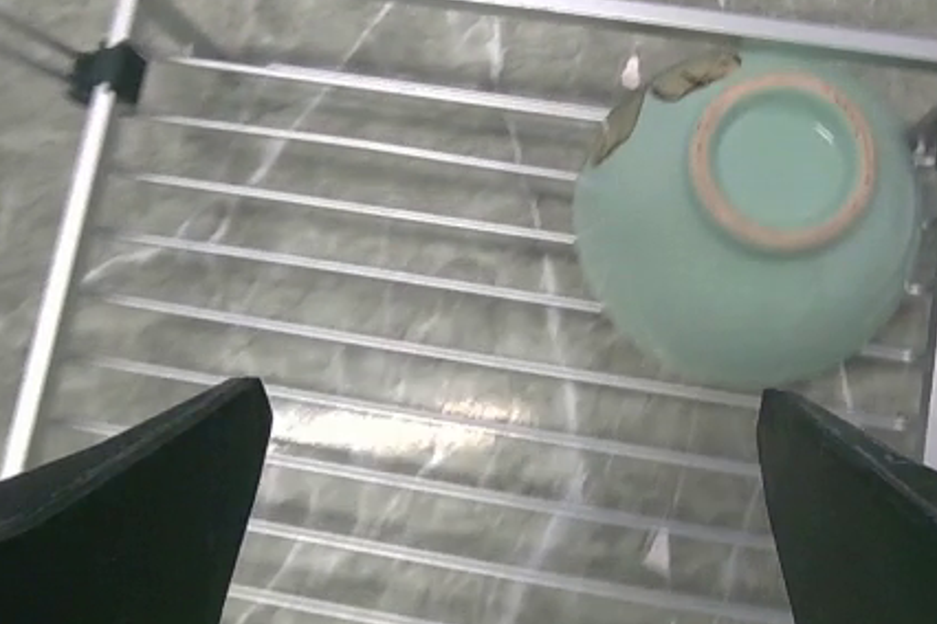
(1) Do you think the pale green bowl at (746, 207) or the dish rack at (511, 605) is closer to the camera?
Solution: the pale green bowl
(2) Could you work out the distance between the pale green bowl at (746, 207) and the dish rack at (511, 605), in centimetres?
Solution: approximately 18.3cm
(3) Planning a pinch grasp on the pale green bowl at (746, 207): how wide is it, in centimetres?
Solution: approximately 10.8cm
